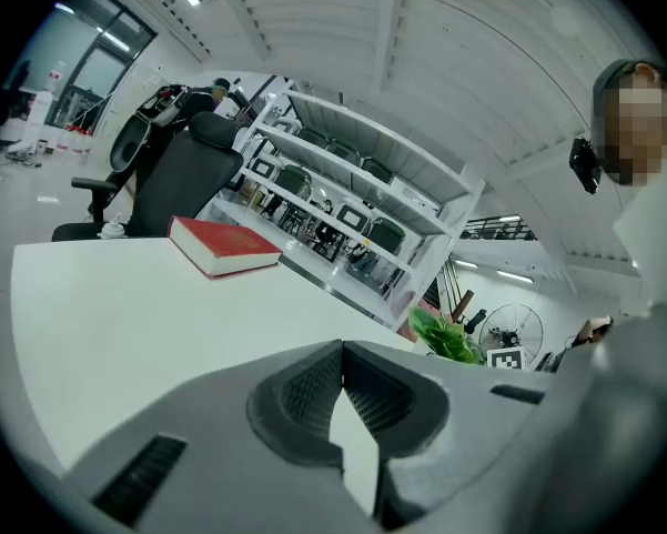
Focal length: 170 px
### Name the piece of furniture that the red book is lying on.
The white table.

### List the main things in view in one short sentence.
In view are a gripper, a white table, a red book, a black office chair, white shelves, a green plant, a round fan and people.

### What distance is the point at (380, 279) from the camera at? (Unit: meters) Answer in JSON.
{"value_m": 4.41}

### Does the camera see the point at (465, 343) at a greater distance than the point at (437, 212)? Answer in JSON.
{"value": false}

### distance camera the plant seen at (447, 336)
(Unit: meters) Answer in JSON.
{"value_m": 0.28}

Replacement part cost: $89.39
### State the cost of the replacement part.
$89.39

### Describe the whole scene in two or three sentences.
A gripper with dark jaws reaches over a white table in a bright indoor workspace, with a red book lying near the table's far edge. Behind it are a black office chair, white shelving holding dark items, and a large round fan. A person with a blurred face is at the right, and green leaves show beyond the table.

### Can you tell how far the point at (401, 122) is from the camera? (Unit: meters) Answer in JSON.
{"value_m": 1.62}

